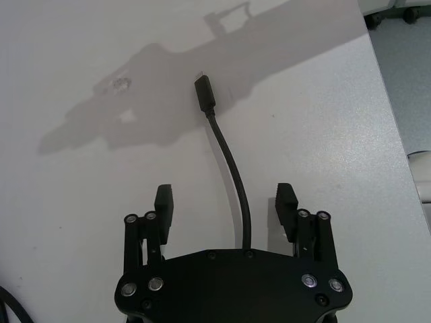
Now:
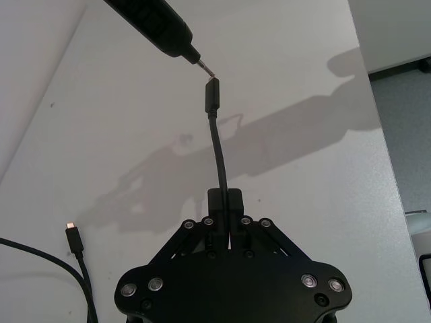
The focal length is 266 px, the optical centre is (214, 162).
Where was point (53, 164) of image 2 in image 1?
out of view
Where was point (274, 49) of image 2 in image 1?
out of view
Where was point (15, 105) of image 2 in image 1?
out of view
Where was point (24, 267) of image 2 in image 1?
out of view
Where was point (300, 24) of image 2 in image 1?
out of view
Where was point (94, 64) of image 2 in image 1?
out of view
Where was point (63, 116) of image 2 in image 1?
out of view
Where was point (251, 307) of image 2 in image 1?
on the gripper
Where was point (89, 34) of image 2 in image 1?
out of view
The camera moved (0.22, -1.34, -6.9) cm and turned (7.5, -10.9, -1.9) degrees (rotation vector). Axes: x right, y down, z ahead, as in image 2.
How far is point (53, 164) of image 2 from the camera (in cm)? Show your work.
Match in image 1: out of view, so can't triangulate
Depth: about 41.0 cm
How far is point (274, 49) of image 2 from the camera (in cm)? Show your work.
Match in image 1: out of view, so can't triangulate
Depth: about 35.6 cm
